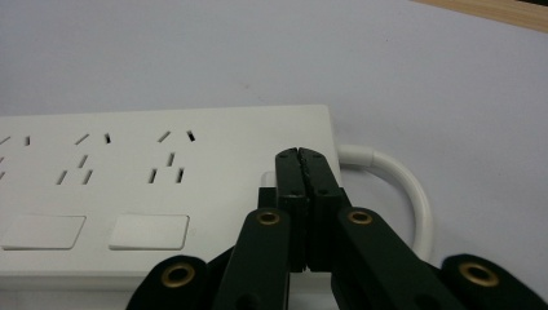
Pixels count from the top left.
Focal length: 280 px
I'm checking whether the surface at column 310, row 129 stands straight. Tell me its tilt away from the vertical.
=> ~90°.
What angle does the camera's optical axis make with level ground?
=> ~52°.
